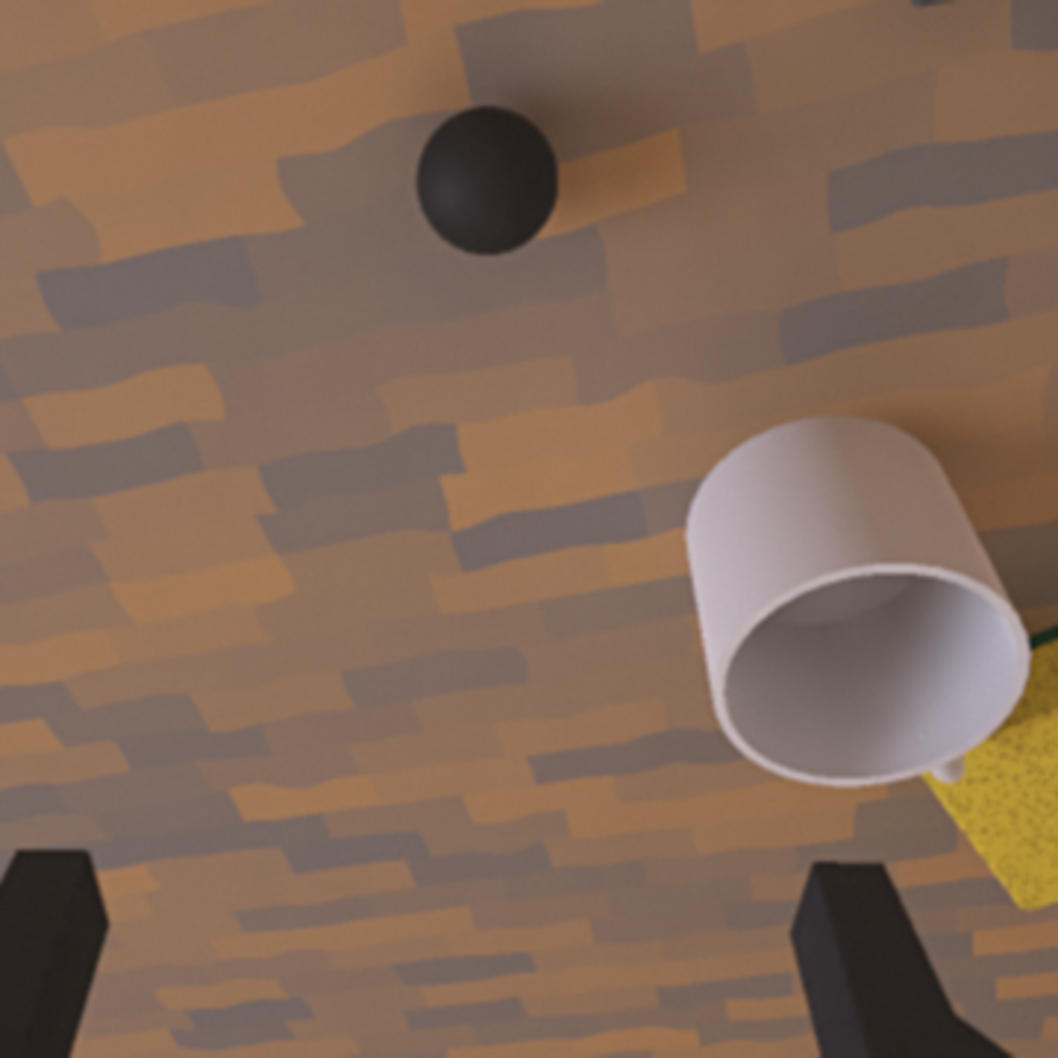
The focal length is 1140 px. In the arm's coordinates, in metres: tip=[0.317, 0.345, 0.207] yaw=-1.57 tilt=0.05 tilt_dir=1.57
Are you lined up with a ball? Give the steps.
Ball: pixel (486, 180)
Where the gripper would land: (501, 210)
Gap right in the image ≈ -0.004 m
Gap up in the image ≈ 0.007 m
Image right, in the arm's axes = (cos(yaw), sin(yaw)) = (cos(-1.57), sin(-1.57)) = (0.001, -1.000)
Image up, in the arm's axes = (-sin(yaw), cos(yaw)) = (1.000, 0.001)
Move = gap right · image right + gap up · image up = -0.004 · (0.001, -1.000) + 0.007 · (1.000, 0.001) = (0.007, 0.004) m
Goal = tip + move = (0.317, 0.345) + (0.007, 0.004) = (0.324, 0.349) m
Distance to move = √(0.007² + 0.004²) = 0.008 m
Lined up (within 0.02 m)? 0.008 < 0.02, so yes
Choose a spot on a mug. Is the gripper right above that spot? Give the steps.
Mug: pixel (850, 642)
Where the gripper would land: (501, 210)
Gap right in the image ≈ 0.135 m
Gap up in the image ≈ -0.165 m
Image right, in the arm's axes = (cos(yaw), sin(yaw)) = (cos(-1.57), sin(-1.57)) = (0.001, -1.000)
Image up, in the arm's axes = (-sin(yaw), cos(yaw)) = (1.000, 0.001)
Move = gap right · image right + gap up · image up = 0.135 · (0.001, -1.000) + (-0.165) · (1.000, 0.001) = (-0.165, -0.135) m
Goal = tip + move = (0.317, 0.345) + (-0.165, -0.135) = (0.152, 0.210) m
Distance to move = √((-0.165)² + (-0.135)²) = 0.213 m
Lined up (within 0.02 m)? 0.213 ≥ 0.02, so no
